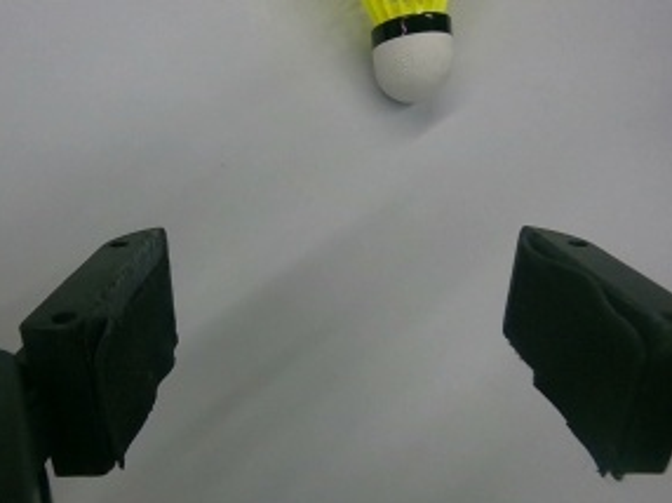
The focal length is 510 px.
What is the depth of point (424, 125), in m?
0.180
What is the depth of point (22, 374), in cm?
7.2
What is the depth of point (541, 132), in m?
0.184
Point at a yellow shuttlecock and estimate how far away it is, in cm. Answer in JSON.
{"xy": [410, 34], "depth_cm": 15.8}
